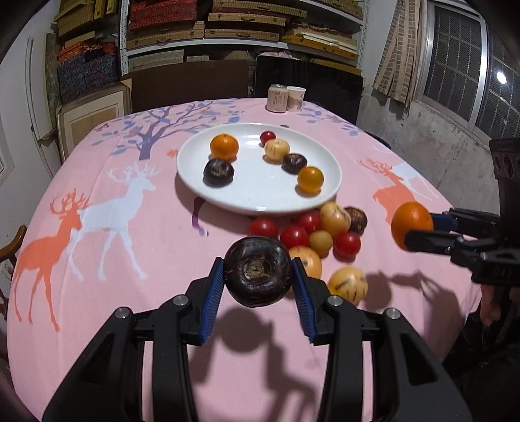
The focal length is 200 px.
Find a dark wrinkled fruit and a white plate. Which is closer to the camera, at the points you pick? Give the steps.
Dark wrinkled fruit: at (257, 263), depth ≈ 10.8 cm
White plate: at (260, 188), depth ≈ 28.3 cm
Comparison: 10.8 < 28.3
Closer: dark wrinkled fruit
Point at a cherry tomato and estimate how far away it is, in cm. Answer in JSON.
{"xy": [295, 235], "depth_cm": 20.4}
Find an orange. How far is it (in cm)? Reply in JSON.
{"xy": [410, 216], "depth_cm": 12.8}
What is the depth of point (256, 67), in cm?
108.1
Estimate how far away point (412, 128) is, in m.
1.095
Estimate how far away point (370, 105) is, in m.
1.411
